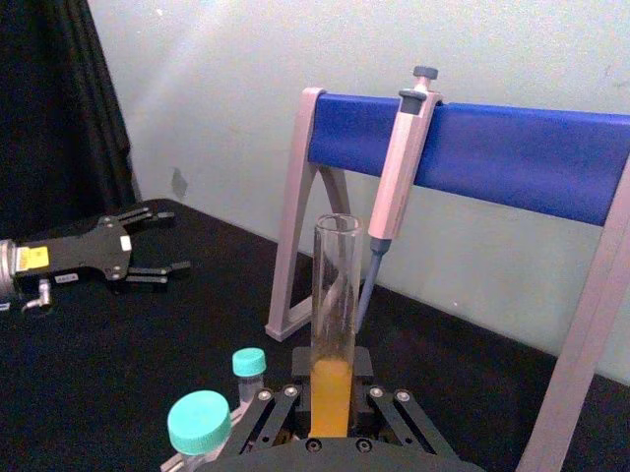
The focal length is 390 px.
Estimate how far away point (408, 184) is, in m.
0.311
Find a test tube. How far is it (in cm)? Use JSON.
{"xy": [338, 231], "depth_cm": 11.8}
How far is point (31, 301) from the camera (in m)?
0.342
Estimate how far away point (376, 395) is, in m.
0.133
